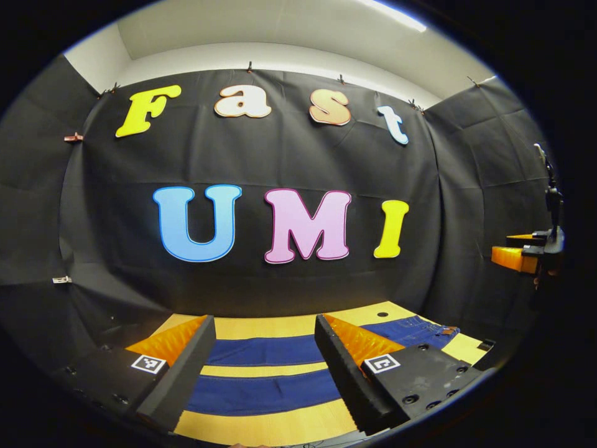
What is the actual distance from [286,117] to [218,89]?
35.4 centimetres

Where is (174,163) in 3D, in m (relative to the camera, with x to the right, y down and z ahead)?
(-0.447, -0.258, 0.609)

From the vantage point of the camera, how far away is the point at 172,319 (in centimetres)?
66.1

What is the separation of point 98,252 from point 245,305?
0.697 m

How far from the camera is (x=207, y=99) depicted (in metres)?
0.634

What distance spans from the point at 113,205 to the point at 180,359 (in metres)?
0.824

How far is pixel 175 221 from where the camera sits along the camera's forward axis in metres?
0.610

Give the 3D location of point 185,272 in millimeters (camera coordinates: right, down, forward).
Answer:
(-416, 207, 643)

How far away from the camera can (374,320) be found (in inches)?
29.23

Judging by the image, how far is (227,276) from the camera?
2.274 feet

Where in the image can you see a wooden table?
[266,426]

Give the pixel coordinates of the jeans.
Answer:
(266, 392)

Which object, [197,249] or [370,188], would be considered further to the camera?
[370,188]

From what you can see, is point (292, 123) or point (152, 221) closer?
point (152, 221)

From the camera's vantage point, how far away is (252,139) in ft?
2.268

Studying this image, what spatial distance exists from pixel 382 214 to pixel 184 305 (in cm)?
98.1

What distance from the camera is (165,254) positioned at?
61.1 cm

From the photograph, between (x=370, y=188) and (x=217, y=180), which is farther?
(x=370, y=188)

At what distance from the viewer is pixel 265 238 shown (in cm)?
71.4
